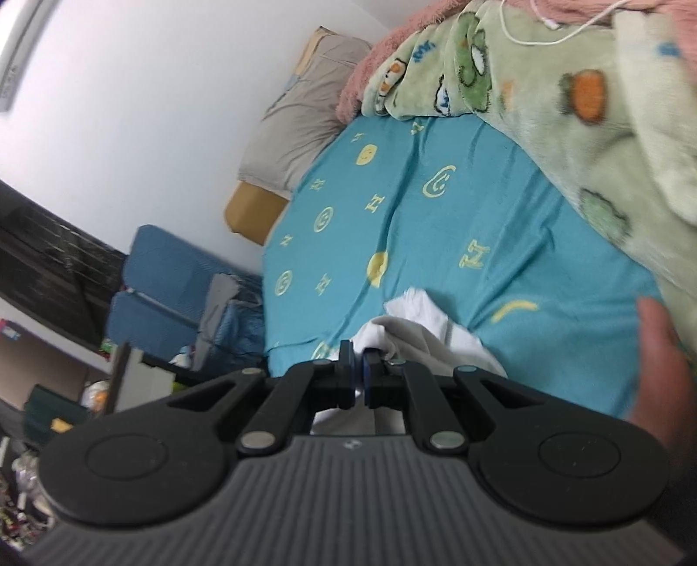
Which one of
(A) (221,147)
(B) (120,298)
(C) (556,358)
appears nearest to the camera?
(C) (556,358)

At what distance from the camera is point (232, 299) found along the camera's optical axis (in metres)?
1.183

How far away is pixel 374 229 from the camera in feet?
1.970

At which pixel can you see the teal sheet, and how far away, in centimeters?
(436, 244), 45.5 centimeters

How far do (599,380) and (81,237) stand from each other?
191.6 centimetres

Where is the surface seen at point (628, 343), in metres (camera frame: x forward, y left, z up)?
(0.199, -0.236, -0.064)

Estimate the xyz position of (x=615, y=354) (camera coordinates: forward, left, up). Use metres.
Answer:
(0.205, -0.225, -0.073)

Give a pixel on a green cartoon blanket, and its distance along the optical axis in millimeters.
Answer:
(545, 87), 235 millimeters

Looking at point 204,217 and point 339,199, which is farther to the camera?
point 204,217

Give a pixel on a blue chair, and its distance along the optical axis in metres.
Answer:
[161, 288], 1.371 metres

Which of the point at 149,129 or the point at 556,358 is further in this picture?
the point at 149,129

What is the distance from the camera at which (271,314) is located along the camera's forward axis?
836mm

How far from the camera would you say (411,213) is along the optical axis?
54.1 cm

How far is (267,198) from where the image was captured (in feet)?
3.905

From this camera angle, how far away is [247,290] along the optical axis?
1255 mm

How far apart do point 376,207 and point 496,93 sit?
1.109ft

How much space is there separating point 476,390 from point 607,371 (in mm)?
230

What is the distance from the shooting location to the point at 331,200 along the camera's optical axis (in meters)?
0.828

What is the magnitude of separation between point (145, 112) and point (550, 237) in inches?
55.96

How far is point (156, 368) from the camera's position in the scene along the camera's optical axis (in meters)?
0.824
